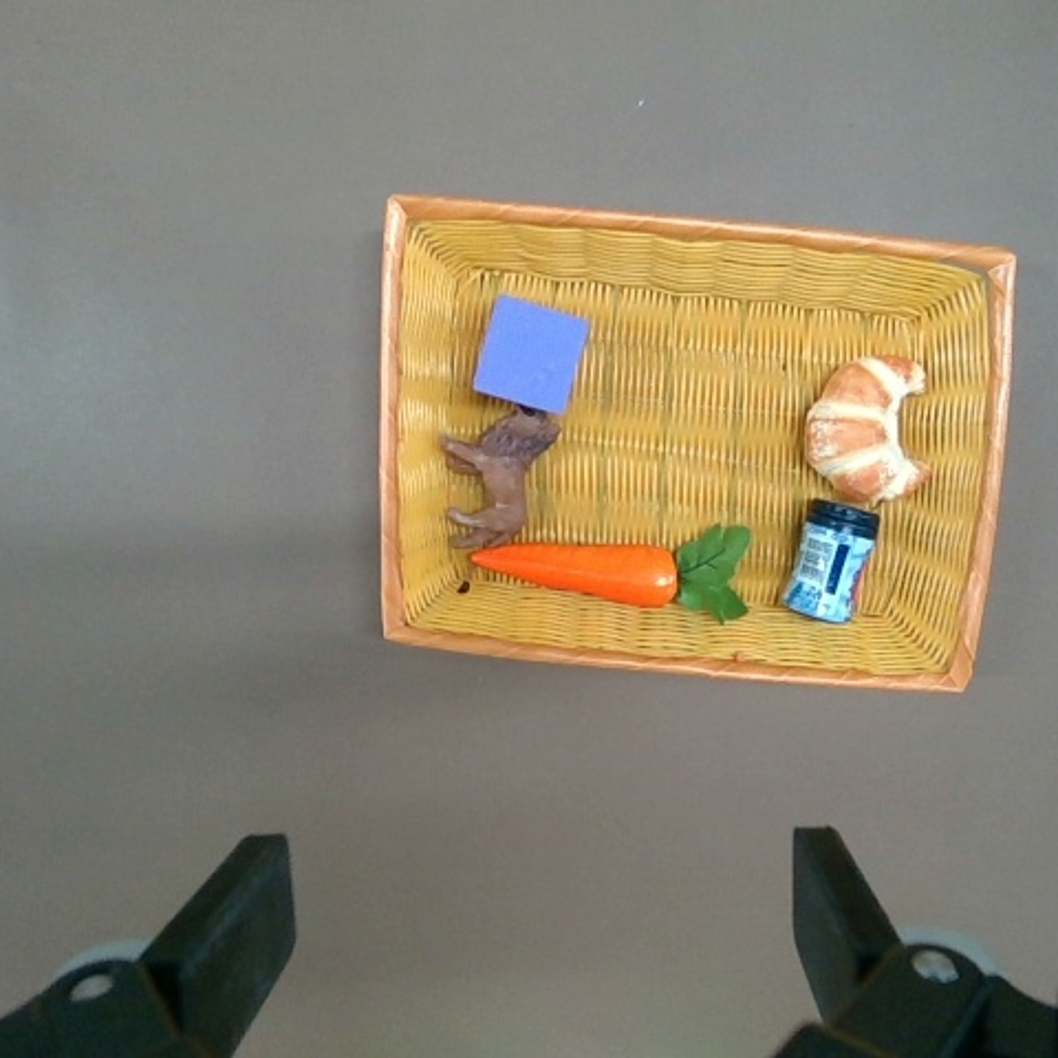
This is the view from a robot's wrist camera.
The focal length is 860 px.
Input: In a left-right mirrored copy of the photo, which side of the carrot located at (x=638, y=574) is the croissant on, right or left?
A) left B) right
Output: A
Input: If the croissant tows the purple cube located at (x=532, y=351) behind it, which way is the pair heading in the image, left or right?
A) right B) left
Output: A
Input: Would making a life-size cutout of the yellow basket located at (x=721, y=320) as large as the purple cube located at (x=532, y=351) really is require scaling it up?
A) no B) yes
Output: A
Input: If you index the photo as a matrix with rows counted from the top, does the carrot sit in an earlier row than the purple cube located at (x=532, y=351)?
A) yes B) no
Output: B
